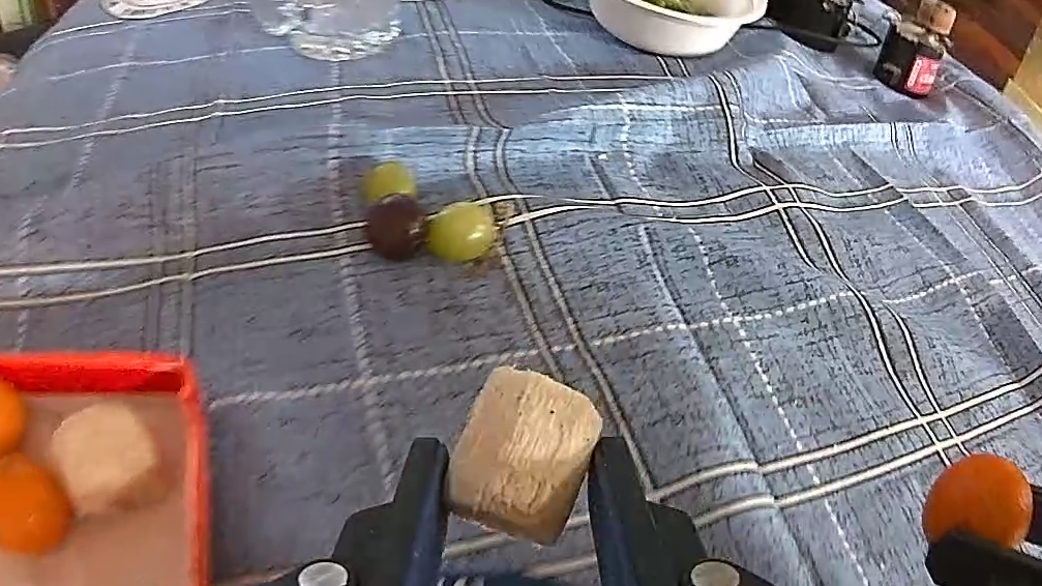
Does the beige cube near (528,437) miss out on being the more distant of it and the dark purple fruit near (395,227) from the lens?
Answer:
Yes
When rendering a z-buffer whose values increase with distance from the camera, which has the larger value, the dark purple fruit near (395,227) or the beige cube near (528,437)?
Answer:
The dark purple fruit
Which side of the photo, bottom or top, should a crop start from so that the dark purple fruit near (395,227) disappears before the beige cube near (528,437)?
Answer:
Top
